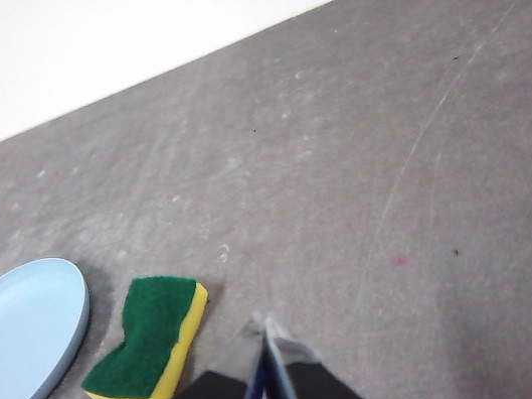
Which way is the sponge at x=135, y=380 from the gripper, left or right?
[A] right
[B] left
B
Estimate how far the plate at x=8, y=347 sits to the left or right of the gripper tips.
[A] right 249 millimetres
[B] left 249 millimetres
B
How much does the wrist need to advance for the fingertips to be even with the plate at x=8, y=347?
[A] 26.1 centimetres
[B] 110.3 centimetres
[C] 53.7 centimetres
A
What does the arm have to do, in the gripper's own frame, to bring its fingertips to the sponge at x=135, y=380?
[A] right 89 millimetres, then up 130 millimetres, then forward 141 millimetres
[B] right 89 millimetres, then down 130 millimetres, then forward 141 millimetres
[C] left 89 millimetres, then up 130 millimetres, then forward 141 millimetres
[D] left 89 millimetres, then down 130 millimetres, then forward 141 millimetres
D
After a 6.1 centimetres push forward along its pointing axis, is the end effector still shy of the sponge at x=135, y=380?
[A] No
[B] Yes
B
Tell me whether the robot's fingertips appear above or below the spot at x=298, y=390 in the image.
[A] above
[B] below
A
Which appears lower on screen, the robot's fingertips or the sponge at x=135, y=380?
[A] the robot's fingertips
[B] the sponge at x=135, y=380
B
